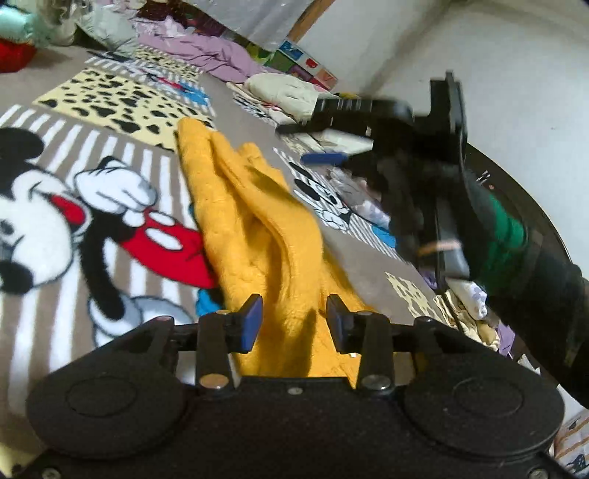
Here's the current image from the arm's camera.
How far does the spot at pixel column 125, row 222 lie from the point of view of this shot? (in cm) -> Around 18.4cm
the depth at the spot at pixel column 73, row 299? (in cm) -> Around 11.3cm
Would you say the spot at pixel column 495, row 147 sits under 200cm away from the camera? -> Yes
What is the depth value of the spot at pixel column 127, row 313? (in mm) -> Around 136mm
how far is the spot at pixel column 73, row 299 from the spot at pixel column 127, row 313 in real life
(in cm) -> Around 3.5cm
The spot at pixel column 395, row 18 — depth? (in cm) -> Around 149.2cm
